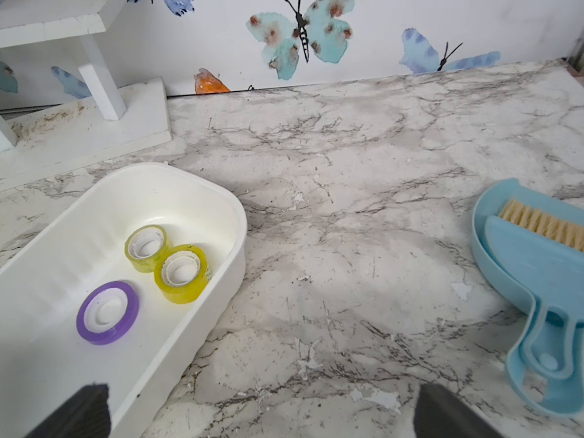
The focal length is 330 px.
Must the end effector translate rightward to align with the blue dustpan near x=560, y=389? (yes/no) Yes
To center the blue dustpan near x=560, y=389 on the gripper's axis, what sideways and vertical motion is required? Right: 0.175 m / down: 0.076 m
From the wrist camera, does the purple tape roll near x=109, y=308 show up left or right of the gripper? Left
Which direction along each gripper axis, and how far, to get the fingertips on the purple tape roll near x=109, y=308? Left: 0.130 m / down: 0.107 m / forward: 0.164 m
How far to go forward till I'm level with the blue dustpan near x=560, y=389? 0.066 m
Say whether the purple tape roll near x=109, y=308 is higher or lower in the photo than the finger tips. Higher
